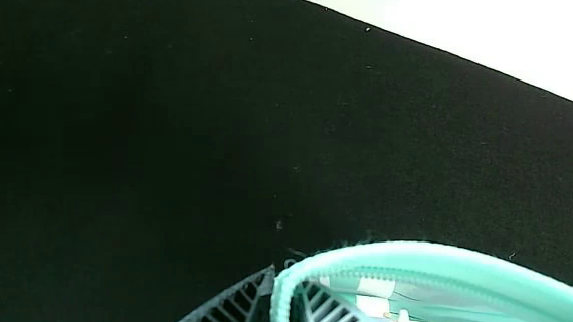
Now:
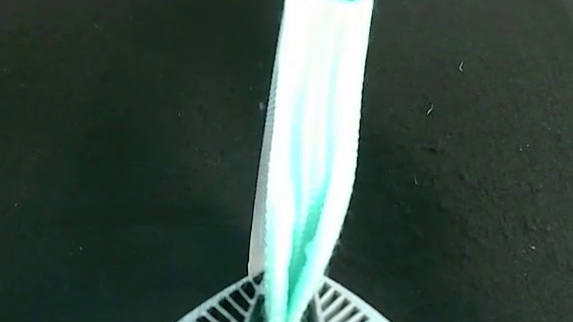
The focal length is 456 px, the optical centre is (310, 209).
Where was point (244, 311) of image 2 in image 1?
on the gripper
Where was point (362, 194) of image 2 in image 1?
out of view
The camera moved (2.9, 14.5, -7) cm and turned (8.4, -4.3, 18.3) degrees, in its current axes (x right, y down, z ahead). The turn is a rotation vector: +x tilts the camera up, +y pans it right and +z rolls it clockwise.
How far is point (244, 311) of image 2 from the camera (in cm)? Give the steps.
Same point in image 1: it moves with the camera, so can't triangulate
Depth by eye ≈ 11.6 cm
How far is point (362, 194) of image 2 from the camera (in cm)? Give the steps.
Same point in image 1: out of view, so can't triangulate
Depth by eye ≈ 32.2 cm
